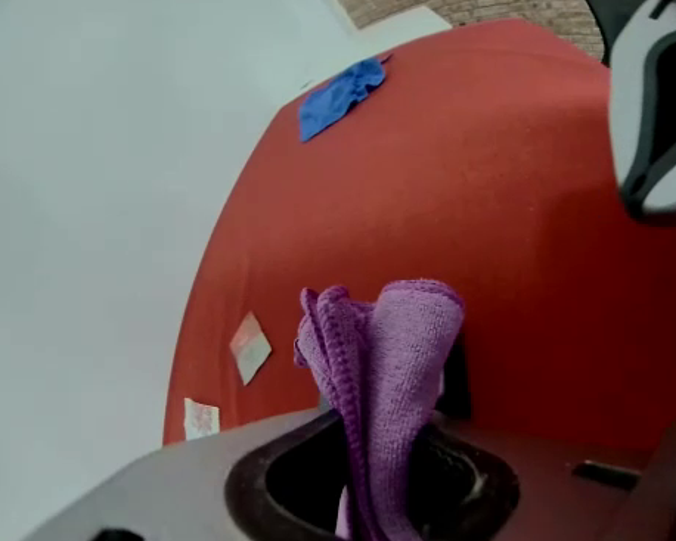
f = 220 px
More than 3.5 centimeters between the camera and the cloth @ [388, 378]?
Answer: Yes.
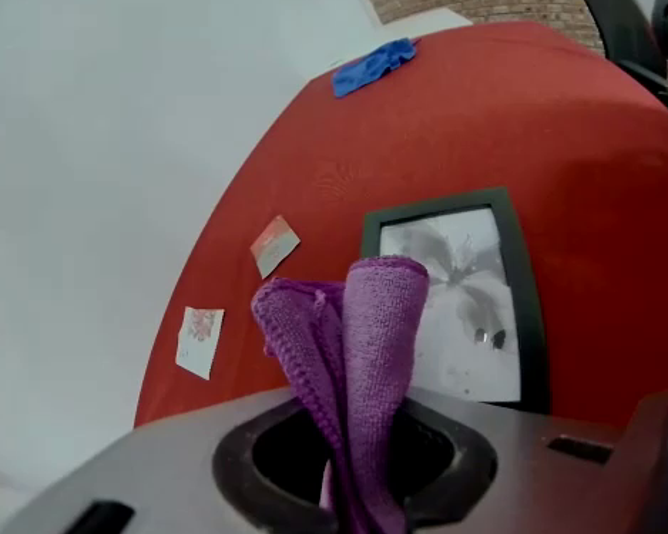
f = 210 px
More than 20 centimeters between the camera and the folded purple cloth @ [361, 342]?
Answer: No.
